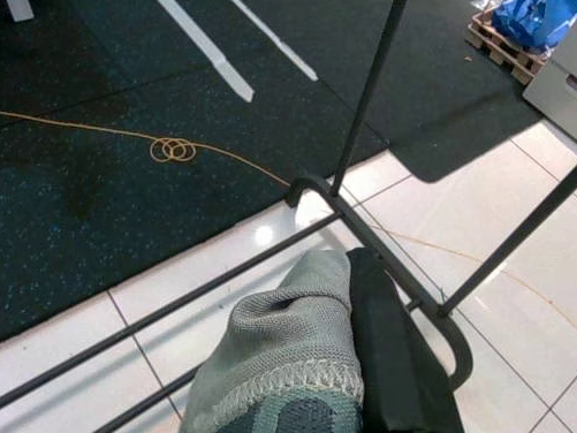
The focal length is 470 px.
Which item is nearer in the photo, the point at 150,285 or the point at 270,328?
the point at 270,328

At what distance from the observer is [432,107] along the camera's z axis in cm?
125.8

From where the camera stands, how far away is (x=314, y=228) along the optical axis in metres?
0.849

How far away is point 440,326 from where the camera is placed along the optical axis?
76.5 cm

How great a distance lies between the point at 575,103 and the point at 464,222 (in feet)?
1.861

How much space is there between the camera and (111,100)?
3.448 feet

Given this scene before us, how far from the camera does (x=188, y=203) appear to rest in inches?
36.86

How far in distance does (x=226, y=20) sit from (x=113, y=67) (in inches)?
14.12

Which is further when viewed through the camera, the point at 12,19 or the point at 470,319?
the point at 12,19

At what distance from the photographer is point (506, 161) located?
1201 mm

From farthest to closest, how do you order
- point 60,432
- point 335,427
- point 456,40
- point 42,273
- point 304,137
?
point 456,40 → point 304,137 → point 42,273 → point 60,432 → point 335,427

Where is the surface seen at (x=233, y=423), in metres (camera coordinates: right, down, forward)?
(-0.008, 0.031, 0.070)

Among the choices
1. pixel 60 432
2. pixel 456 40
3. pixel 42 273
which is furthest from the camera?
pixel 456 40

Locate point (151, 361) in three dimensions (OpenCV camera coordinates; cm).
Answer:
(-22.1, 23.5, 76.3)

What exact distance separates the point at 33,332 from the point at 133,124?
47.5cm

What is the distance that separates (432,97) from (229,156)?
627 millimetres

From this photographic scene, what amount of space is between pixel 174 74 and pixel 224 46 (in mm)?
173

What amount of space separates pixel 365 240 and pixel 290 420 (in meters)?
0.779

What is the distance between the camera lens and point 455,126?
123.7 cm

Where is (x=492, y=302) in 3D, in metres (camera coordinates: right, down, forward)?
(0.426, 0.178, 0.952)

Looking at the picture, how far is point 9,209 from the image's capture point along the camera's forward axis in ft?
2.827

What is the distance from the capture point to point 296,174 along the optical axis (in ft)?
3.370

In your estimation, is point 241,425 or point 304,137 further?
point 304,137
